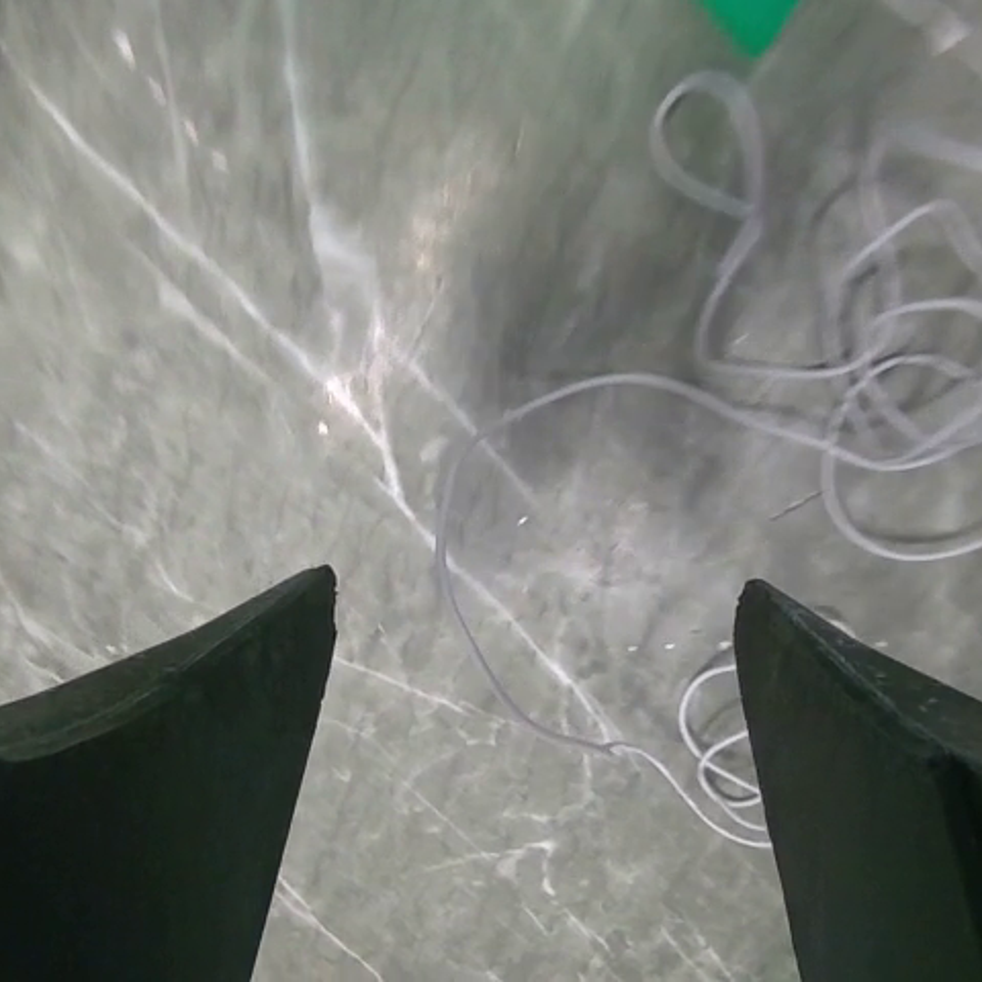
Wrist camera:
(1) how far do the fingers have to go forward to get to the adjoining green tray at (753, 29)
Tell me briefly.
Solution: 7.3 cm from the fingertips.
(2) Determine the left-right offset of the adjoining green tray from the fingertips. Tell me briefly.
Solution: Best guess: 3.8 cm to the right.
